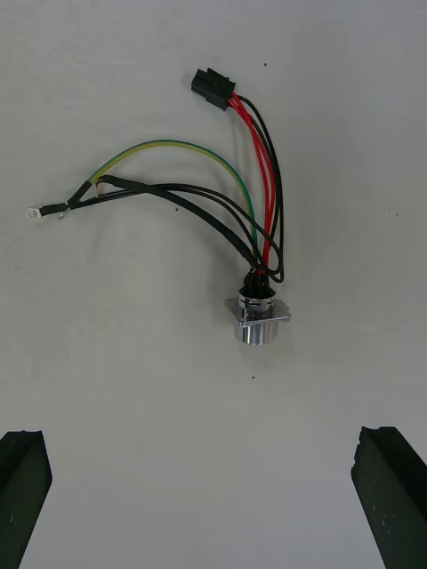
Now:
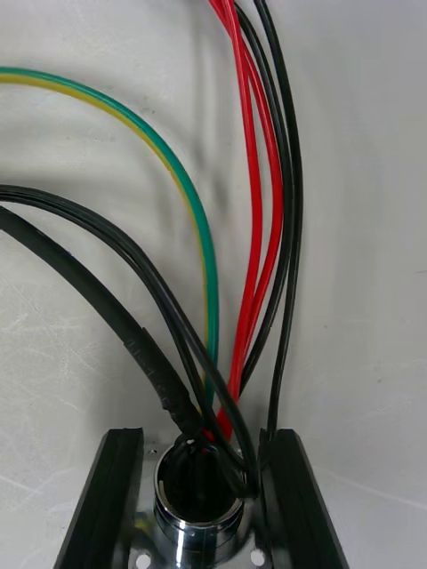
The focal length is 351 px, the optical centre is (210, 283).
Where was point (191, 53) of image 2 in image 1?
[231, 132]
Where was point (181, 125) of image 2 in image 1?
[229, 159]
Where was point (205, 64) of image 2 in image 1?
[237, 136]
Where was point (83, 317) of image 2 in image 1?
[191, 241]
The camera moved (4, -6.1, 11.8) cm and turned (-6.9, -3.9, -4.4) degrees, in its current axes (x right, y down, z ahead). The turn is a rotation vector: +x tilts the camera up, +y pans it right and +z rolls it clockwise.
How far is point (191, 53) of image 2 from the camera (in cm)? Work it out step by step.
In image 1: (231, 132)
Lens distortion: small
Without the rotation = (231, 132) rotated by (6.9, 3.9, 4.4) degrees = (271, 81)
Disparity in x = 271 − 191 = 80 px
Pixels from centre = 271 − 210 = 61 px
Depth = (focal length × move right − pixels from centre × move ahead) ÷ disparity = (351 × 4 − 61 × 11.8) ÷ 80 = (1404 − 719.8) ÷ 80 = 684.2 ÷ 80 = 8.6 cm
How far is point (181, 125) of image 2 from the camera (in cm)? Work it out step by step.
In image 1: (229, 159)
Lens distortion: small
Without the rotation = (229, 159) rotated by (6.9, 3.9, 4.4) degrees = (266, 111)
Disparity in x = 266 − 181 = 85 px
Pixels from centre = 266 − 210 = 56 px
Depth = (focal length × move right − pixels from centre × move ahead) ÷ disparity = (351 × 4 − 56 × 11.8) ÷ 85 = (1404 − 660.8) ÷ 85 = 743.2 ÷ 85 = 8.7 cm
